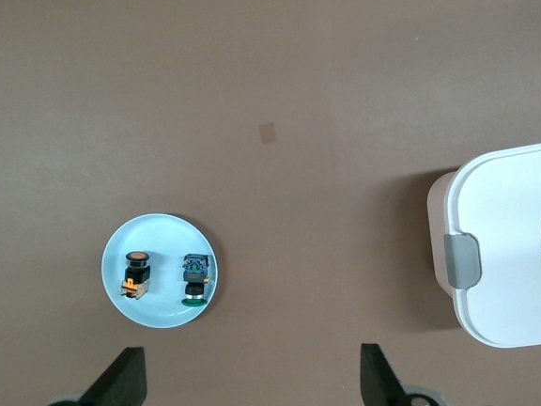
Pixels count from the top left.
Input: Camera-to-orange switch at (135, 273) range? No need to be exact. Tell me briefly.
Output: The orange switch at (135, 273) sits 55 centimeters from the camera.
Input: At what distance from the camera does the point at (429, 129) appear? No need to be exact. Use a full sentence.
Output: The z-distance from the camera to the point at (429, 129) is 55 centimeters.
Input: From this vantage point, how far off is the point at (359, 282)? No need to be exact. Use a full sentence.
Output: The range from the camera to the point at (359, 282) is 57 centimeters.
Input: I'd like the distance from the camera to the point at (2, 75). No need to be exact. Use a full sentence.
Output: The range from the camera to the point at (2, 75) is 58 centimeters.
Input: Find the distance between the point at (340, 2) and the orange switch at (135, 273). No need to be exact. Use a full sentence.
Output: In the real scene, the point at (340, 2) and the orange switch at (135, 273) are separated by 51 centimeters, point to point.
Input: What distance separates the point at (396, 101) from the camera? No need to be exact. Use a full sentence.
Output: Seen from the camera, the point at (396, 101) lies at a depth of 55 centimeters.
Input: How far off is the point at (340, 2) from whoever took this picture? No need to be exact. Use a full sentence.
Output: Along the camera's viewing axis, the point at (340, 2) is 55 centimeters out.
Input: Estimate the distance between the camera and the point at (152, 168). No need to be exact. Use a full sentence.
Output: The point at (152, 168) lies at roughly 58 centimeters from the camera.
